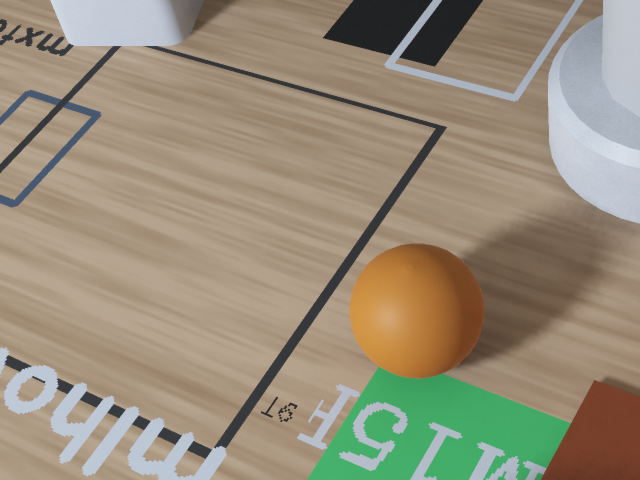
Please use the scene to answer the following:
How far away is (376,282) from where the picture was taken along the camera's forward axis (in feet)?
1.170

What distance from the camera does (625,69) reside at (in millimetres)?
383

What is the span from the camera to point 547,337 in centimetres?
38.1

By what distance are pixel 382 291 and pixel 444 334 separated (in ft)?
0.075

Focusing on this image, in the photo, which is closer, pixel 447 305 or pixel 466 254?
pixel 447 305

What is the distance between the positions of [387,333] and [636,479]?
8.4 centimetres

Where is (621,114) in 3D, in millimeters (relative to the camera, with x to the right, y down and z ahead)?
(102, -42, 393)

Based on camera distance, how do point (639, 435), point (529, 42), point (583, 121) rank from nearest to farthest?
1. point (639, 435)
2. point (583, 121)
3. point (529, 42)

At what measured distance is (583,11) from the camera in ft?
1.589

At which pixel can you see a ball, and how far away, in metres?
(416, 310), 0.349 metres

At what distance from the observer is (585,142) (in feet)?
1.286

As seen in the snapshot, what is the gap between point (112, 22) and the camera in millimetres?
511

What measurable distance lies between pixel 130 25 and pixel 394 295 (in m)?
0.221

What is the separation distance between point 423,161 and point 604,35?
8.6cm

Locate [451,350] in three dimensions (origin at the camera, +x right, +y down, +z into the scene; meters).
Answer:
(0.040, 0.034, 0.355)

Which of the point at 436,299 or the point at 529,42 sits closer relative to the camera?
the point at 436,299

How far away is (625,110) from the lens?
39.4 cm

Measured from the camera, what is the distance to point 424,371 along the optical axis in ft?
1.180
